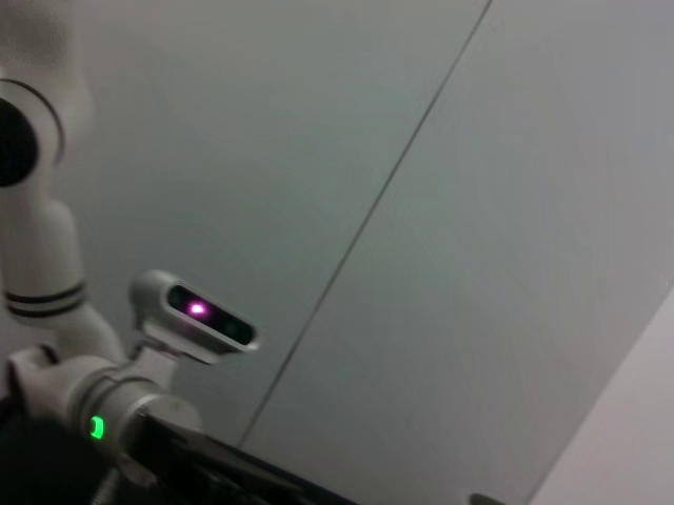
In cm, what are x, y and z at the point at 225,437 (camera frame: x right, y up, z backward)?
(-15.0, -23.4, -81.8)

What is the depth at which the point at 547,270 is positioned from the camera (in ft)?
2.700

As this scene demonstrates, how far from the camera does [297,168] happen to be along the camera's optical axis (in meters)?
0.747

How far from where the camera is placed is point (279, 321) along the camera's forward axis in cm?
79.0

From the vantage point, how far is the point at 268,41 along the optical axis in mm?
709

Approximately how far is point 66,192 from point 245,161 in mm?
201

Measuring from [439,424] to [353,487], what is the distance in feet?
0.470

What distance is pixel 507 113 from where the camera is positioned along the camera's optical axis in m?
0.768

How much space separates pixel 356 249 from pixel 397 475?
0.317 m

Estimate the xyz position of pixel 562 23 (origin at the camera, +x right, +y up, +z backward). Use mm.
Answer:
(256, 270, -751)

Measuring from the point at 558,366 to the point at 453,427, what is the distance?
0.162m

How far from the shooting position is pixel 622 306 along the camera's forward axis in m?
0.848

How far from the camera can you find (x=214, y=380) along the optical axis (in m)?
0.799

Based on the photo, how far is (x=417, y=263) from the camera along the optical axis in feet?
2.614

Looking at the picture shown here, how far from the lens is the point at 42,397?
0.460 metres

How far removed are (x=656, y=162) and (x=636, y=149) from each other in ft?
0.107

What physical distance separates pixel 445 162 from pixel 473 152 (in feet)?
0.117

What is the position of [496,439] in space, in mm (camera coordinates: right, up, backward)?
(206, -250, -867)
